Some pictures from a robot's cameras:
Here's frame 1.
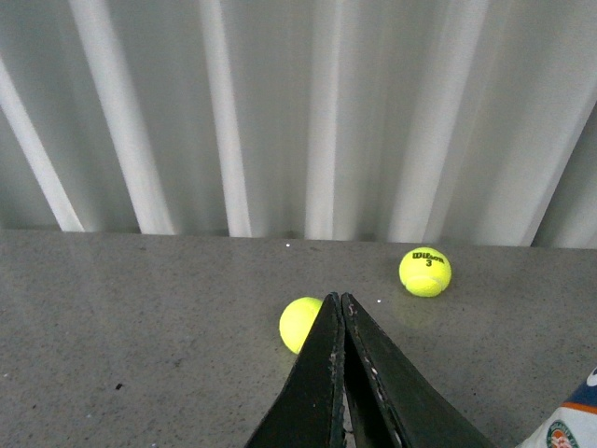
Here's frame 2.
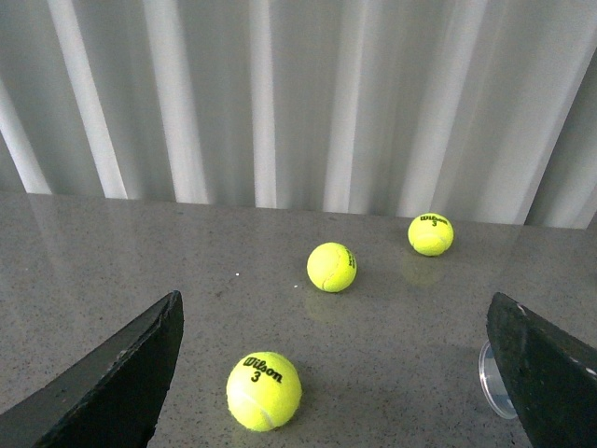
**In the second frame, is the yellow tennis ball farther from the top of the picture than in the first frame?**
Yes

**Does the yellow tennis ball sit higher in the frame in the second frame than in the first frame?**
No

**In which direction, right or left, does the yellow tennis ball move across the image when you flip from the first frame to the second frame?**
Left

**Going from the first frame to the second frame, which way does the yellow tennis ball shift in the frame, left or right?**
Left

